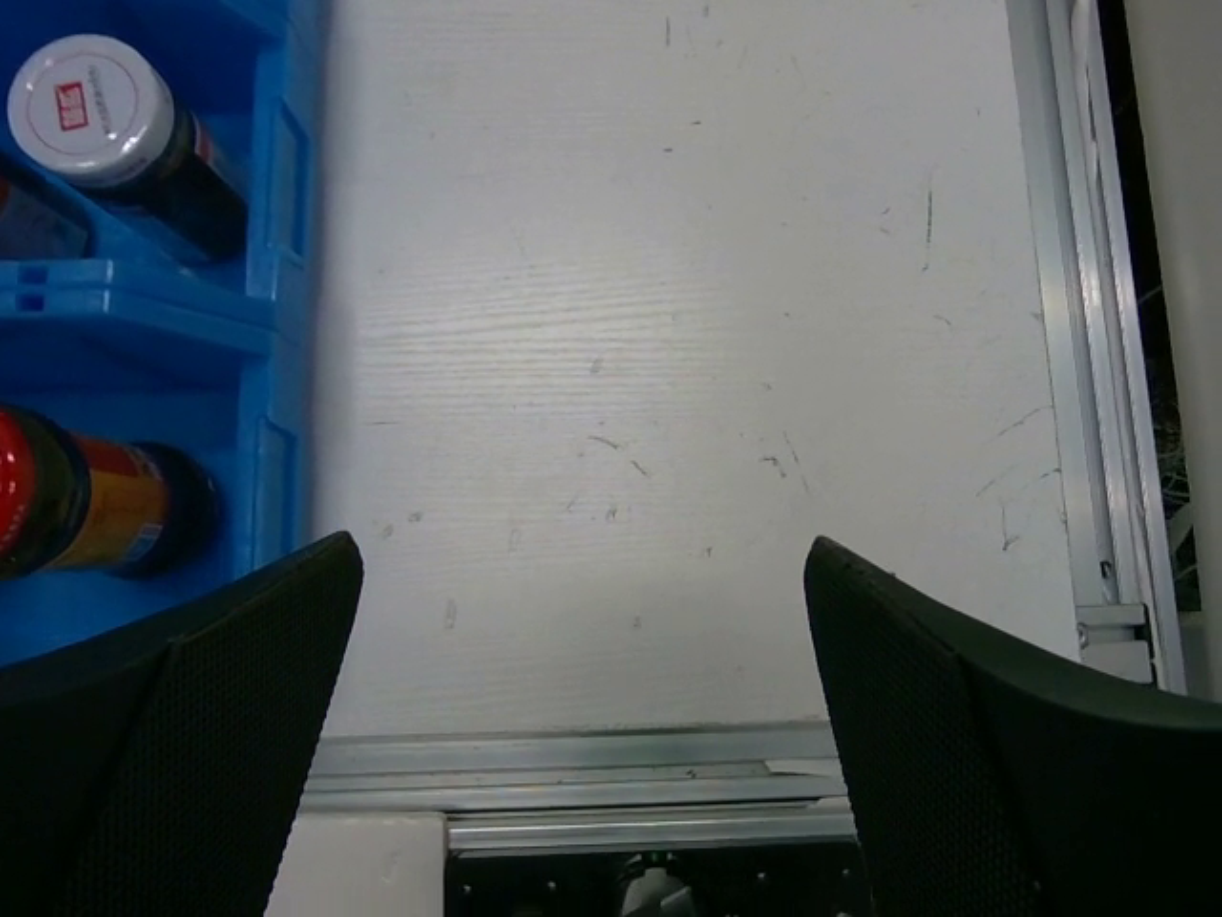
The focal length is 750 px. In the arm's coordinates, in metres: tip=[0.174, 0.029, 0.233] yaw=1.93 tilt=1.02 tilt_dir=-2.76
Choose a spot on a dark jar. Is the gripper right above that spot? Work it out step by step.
Dark jar: pixel (96, 115)
Spot straight below the gripper: (608, 564)
Error right in the picture ~ -0.206 m
Error up in the picture ~ 0.176 m
Picture right, in the arm's axes = (cos(yaw), sin(yaw)) = (cos(1.93), sin(1.93)) = (-0.352, 0.936)
Picture up, in the arm's axes = (-sin(yaw), cos(yaw)) = (-0.936, -0.352)
Move = error right * picture right + error up * picture up = -0.206 * (-0.352, 0.936) + 0.176 * (-0.936, -0.352) = (-0.092, -0.255) m
New position = tip + move = (0.174, 0.029) + (-0.092, -0.255) = (0.082, -0.226) m
Length of the move = sqrt((-0.092)**2 + (-0.255)**2) = 0.271 m
Lined up (within 0.02 m)? 0.271 >= 0.02, so no
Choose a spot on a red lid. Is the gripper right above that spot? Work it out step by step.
Red lid: pixel (20, 476)
Spot straight below the gripper: (608, 564)
Error right in the picture ~ -0.191 m
Error up in the picture ~ 0.025 m
Picture right, in the arm's axes = (cos(yaw), sin(yaw)) = (cos(1.93), sin(1.93)) = (-0.352, 0.936)
Picture up, in the arm's axes = (-sin(yaw), cos(yaw)) = (-0.936, -0.352)
Move = error right * picture right + error up * picture up = -0.191 * (-0.352, 0.936) + 0.025 * (-0.936, -0.352) = (0.044, -0.188) m
New position = tip + move = (0.174, 0.029) + (0.044, -0.188) = (0.218, -0.159) m
Length of the move = sqrt(0.044**2 + (-0.188)**2) = 0.193 m
Lined up (within 0.02 m)? 0.193 >= 0.02, so no
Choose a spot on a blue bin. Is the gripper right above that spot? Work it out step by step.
Blue bin: pixel (128, 344)
Spot straight below the gripper: (608, 564)
Error right in the picture ~ -0.199 m
Error up in the picture ~ 0.087 m
Picture right, in the arm's axes = (cos(yaw), sin(yaw)) = (cos(1.93), sin(1.93)) = (-0.352, 0.936)
Picture up, in the arm's axes = (-sin(yaw), cos(yaw)) = (-0.936, -0.352)
Move = error right * picture right + error up * picture up = -0.199 * (-0.352, 0.936) + 0.087 * (-0.936, -0.352) = (-0.011, -0.217) m
New position = tip + move = (0.174, 0.029) + (-0.011, -0.217) = (0.163, -0.188) m
Length of the move = sqrt((-0.011)**2 + (-0.217)**2) = 0.217 m
Lined up (within 0.02 m)? 0.217 >= 0.02, so no
